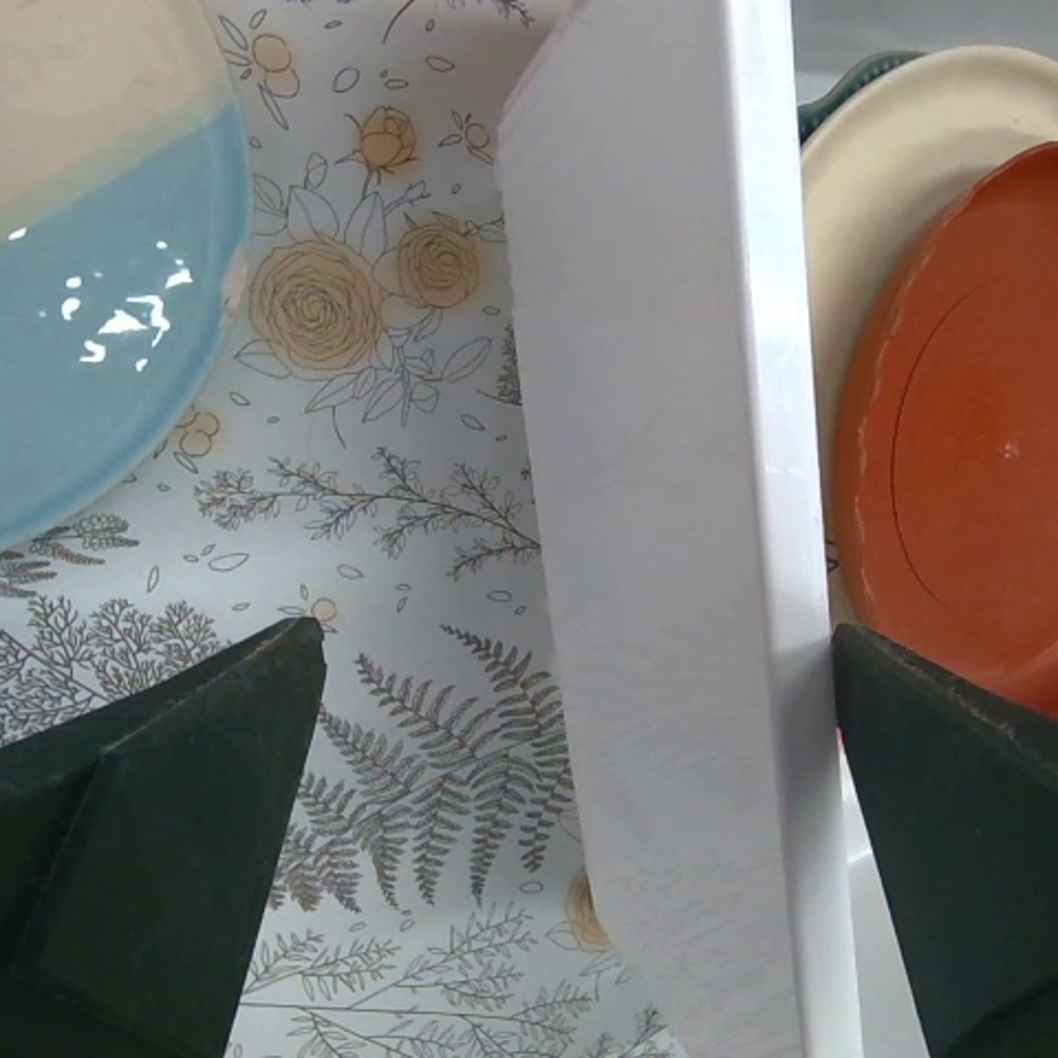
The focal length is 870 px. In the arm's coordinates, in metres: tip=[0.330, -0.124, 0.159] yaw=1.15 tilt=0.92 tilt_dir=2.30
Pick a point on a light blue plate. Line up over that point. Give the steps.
Light blue plate: at (49, 358)
Spot straight below the gripper: (369, 565)
Gap right in the picture ≈ -0.086 m
Gap up in the picture ≈ 0.060 m
Picture right, in the arm's axes = (cos(yaw), sin(yaw)) = (cos(1.15), sin(1.15)) = (0.408, 0.913)
Picture up, in the arm's axes = (-sin(yaw), cos(yaw)) = (-0.913, 0.408)
Move = gap right × picture right + gap up × picture up = -0.086 × (0.408, 0.913) + 0.060 × (-0.913, 0.408) = (-0.090, -0.054) m
New position = tip + move = (0.330, -0.124) + (-0.090, -0.054) = (0.240, -0.178) m
Distance to move = √((-0.090)² + (-0.054)²) = 0.105 m
Already lined up (within 0.02 m)? 0.105 ≥ 0.02, so no
